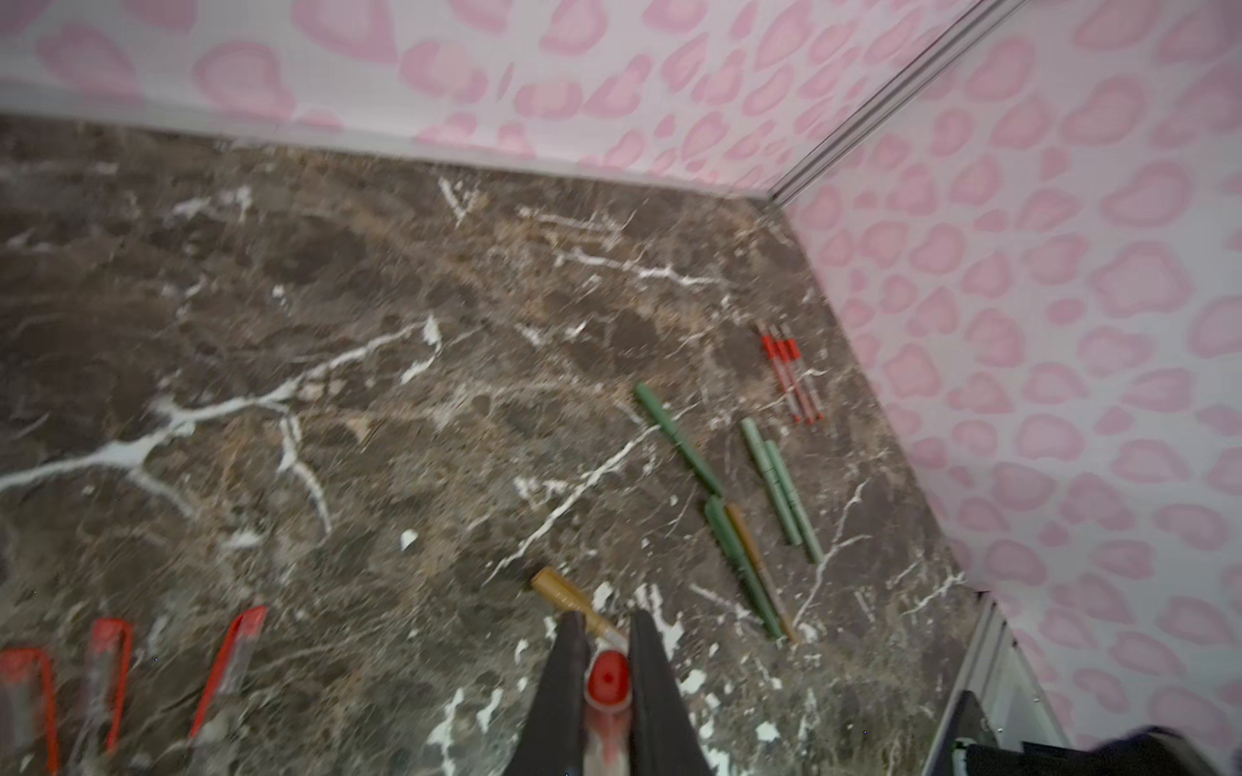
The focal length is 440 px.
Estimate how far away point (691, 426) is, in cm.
45.7
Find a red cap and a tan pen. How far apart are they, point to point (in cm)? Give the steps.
Red cap: at (610, 674), depth ~ 8.6 cm
Tan pen: at (731, 507), depth ~ 42.9 cm
Difference in the image plane ~ 13.7 cm
Depth difference = 42.9 - 8.6 = 34.3 cm
Total distance = sqrt(difference in the image plane**2 + depth difference**2) = sqrt(13.7**2 + 34.3**2) = 36.9 cm
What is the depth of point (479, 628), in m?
0.282
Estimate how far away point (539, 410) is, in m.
0.363
